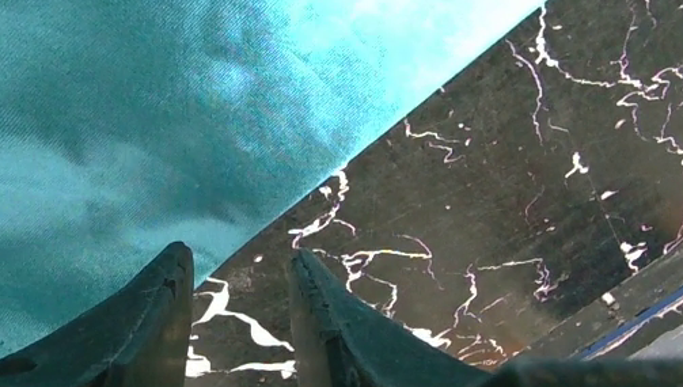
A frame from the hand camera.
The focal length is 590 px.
**Question:** camera to point (71, 83) distance pls
Report lengths in meters. Leave out the unit.
**Answer:** 0.117

**Question:** Tell me the distance from the viewpoint to point (38, 171). Report lengths in meters. Leave out the unit.
**Answer:** 0.129

**Question:** Relative to the camera, is point (310, 41) farther off than point (147, 247)? (Y/N)
**Answer:** N

**Question:** I want to know how far point (395, 87) is from the camera. Report lengths in meters. Leave out the unit.
**Answer:** 0.154

**Question:** What's the range from the camera to point (331, 87) (meters)? Leave out the unit.
**Answer:** 0.147

**Question:** Would you say point (183, 262) sits under 0.07 metres away from the camera? (Y/N)
**Answer:** N

